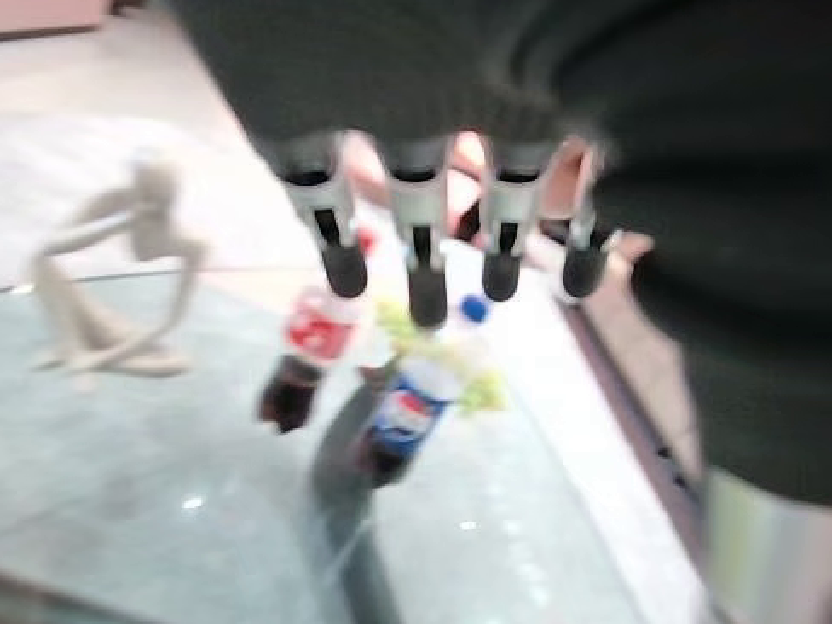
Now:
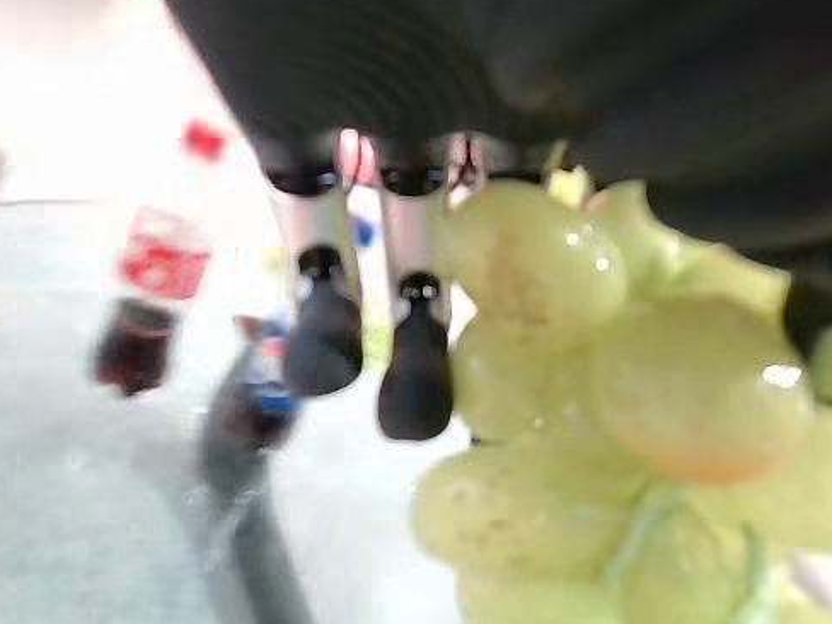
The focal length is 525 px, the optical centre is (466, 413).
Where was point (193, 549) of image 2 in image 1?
[310, 567]
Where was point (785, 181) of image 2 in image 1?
on the gripper
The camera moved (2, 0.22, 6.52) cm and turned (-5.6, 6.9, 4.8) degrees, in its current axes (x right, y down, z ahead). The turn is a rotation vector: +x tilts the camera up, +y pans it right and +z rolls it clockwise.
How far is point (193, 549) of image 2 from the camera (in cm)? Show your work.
Same point in image 1: (310, 567)
Lens distortion: small
With the camera's turn undone = (310, 567) rotated by (5.6, -6.9, -4.8) degrees = (255, 533)
Disparity in x = 255 - 193 = 62 px
Pixels from centre = 255 - 466 = -211 px
Depth = (focal length * move right - pixels from centre * move ahead) / disparity = (525 * 2 - (-211) * 6.52) / 62 = (1050 - (-1375.72)) / 62 = 2425.72 / 62 = 39.1 cm
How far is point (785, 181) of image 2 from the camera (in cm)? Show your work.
Same point in image 1: it moves with the camera, so can't triangulate
Depth by eye ~ 5.0 cm
